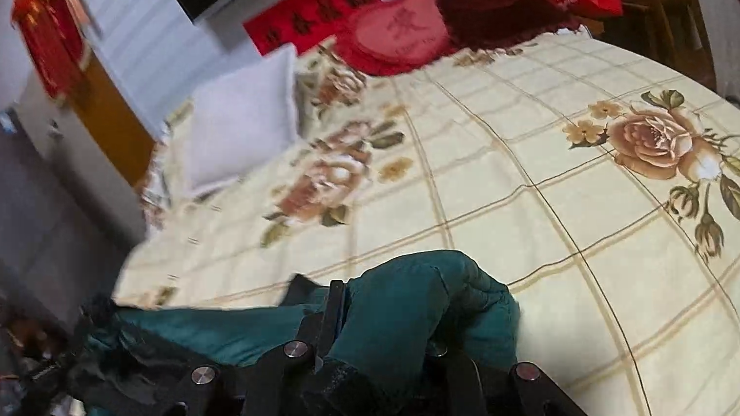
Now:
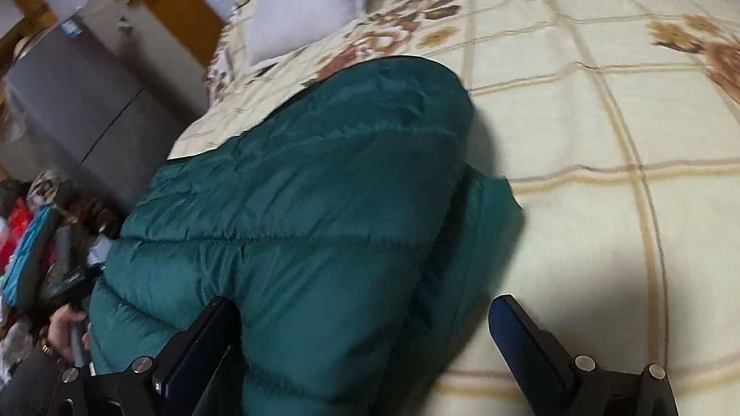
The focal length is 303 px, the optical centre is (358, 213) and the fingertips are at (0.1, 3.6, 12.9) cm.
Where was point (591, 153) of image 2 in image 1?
[548, 253]
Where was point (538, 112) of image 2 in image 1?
[503, 232]
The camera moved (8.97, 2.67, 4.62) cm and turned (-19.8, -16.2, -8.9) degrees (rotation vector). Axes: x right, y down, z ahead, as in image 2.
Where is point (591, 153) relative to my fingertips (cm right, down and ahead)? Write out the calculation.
In image 1: (548, 253)
Lens distortion: large, but it mostly cancels out here
With the camera's turn undone = (548, 253) rotated by (19.8, 16.2, 8.9) degrees = (694, 188)
Shift in x = 694 - 591 = 103 px
Pixels from centre = 694 - 358 = 336 px
Depth = (focal length * move right - pixels from centre * move ahead) / shift = (303 * 8.97 - 336 * 4.62) / 103 = (2717.91 - 1552.32) / 103 = 1165.59 / 103 = 11.3 cm
Right of the camera ~ 11.4 cm
Down from the camera ~ -3.0 cm
Offset = (right, down, depth) - fingertips = (11.4, -3.0, 11.3) - (0.1, 3.6, 12.9) = (11.3, -6.6, -1.6) cm
Is that point where the fingertips would close? no
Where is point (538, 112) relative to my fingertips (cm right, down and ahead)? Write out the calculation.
In image 1: (503, 232)
Lens distortion: too large to triangulate
Depth ~ 15.7 cm
Right of the camera ~ 11.3 cm
Down from the camera ~ -6.4 cm
Offset = (right, down, depth) - fingertips = (11.3, -6.4, 15.7) - (0.1, 3.6, 12.9) = (11.2, -10.0, 2.8) cm
Is that point where the fingertips would close? no
